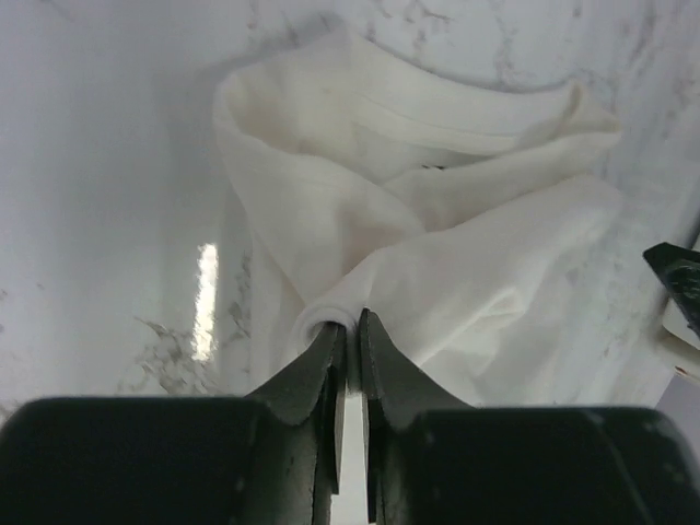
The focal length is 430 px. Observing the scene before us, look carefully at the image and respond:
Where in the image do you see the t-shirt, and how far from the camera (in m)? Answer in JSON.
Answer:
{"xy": [438, 219], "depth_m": 0.217}

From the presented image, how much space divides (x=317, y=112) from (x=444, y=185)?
78 mm

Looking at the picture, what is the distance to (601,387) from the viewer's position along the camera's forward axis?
1.570 feet

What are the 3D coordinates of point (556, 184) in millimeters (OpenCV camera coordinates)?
(116, -46, 246)

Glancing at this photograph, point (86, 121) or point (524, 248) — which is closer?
point (86, 121)

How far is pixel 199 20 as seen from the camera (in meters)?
0.130

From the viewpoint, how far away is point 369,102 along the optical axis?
171 millimetres

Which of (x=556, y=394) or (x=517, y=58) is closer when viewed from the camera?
(x=517, y=58)

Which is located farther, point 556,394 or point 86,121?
point 556,394

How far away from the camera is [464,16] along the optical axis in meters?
0.178

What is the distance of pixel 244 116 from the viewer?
0.147 meters

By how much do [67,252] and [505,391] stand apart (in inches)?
10.99

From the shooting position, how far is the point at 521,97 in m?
0.211

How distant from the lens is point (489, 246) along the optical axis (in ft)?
0.691

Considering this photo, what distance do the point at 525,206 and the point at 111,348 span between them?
0.206 m

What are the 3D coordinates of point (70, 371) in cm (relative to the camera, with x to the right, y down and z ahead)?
(-10.5, 3.9, 15.6)

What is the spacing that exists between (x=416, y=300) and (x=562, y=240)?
0.102 m

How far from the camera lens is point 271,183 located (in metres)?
0.161
